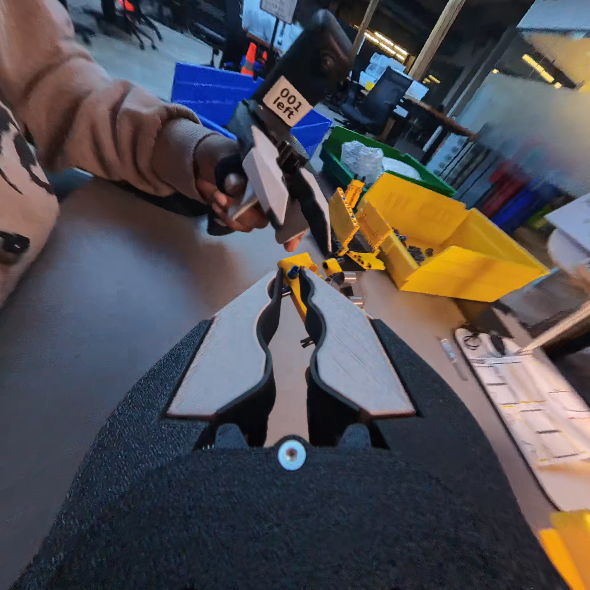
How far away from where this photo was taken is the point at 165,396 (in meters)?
0.067

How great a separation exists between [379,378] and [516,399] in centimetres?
37.1

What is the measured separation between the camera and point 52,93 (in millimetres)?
243

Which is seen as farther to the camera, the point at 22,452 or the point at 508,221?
the point at 508,221

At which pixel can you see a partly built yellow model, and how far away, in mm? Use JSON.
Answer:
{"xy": [348, 217], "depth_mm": 329}

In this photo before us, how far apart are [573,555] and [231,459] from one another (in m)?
0.306

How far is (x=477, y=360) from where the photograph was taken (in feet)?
1.147

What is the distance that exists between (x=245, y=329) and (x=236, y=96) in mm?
654

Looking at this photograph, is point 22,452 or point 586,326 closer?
point 22,452

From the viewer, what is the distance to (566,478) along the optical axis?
0.270 meters

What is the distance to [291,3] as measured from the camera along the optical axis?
1.588 m

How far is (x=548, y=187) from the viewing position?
11.640 ft

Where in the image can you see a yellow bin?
(447, 242)

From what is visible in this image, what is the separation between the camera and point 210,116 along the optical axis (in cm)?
50.8

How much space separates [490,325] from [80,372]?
22.44 inches

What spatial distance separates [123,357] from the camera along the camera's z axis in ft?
0.594

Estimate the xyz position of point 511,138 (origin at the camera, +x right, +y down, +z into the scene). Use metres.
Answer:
(3.475, -2.517, 3.979)

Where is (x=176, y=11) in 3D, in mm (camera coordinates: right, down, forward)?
(-1925, -4612, 4023)

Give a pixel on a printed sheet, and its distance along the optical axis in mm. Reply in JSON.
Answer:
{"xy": [526, 424], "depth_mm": 295}

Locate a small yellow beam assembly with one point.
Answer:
(295,282)

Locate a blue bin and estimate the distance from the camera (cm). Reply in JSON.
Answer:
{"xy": [214, 89], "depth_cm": 48.7}

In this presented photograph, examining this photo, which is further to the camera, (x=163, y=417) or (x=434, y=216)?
(x=434, y=216)

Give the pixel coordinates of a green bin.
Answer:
[383,156]
